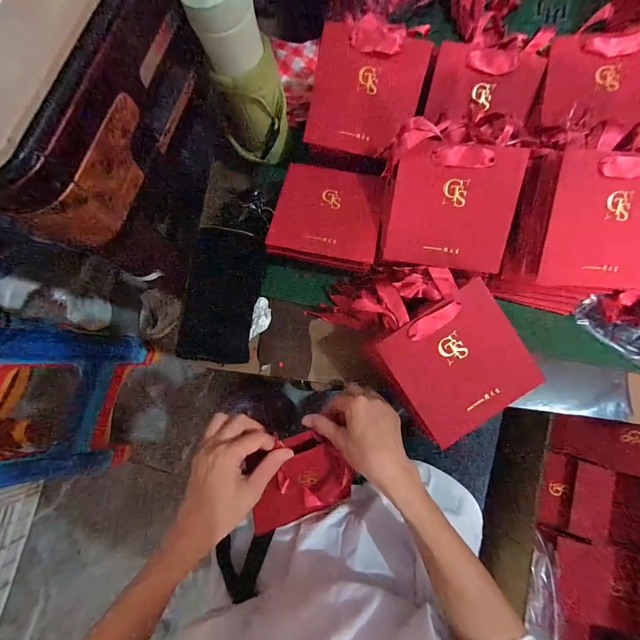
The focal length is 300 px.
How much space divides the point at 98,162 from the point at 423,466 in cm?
55.2

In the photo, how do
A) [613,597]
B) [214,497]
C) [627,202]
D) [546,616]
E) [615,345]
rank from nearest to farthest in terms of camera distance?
[214,497]
[627,202]
[615,345]
[546,616]
[613,597]

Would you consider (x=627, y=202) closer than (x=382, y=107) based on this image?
Yes

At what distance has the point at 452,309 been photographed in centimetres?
33.7

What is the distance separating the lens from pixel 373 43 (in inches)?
15.09

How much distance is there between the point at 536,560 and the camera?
0.543m

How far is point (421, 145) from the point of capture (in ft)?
1.143

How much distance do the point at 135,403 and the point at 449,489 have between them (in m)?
0.805

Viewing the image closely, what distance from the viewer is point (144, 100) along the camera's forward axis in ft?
0.999

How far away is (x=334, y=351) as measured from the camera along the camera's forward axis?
1.443 feet

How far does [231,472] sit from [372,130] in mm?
453

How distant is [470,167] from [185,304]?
44.3cm

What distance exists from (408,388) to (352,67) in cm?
41.2

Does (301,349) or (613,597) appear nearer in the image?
(301,349)

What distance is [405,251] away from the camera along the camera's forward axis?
0.384 metres

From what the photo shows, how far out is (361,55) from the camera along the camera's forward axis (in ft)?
1.277

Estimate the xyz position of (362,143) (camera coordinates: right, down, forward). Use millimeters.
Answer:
(59, -247, 426)

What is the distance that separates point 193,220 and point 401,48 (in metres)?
0.369

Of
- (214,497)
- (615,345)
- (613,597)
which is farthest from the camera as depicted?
(613,597)

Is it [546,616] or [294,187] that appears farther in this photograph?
[546,616]

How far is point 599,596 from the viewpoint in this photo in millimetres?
591

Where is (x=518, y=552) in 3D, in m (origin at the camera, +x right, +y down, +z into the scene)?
(0.295, 0.346, 0.453)

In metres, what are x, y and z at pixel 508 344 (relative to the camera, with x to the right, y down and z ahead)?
(0.211, 0.028, 0.340)
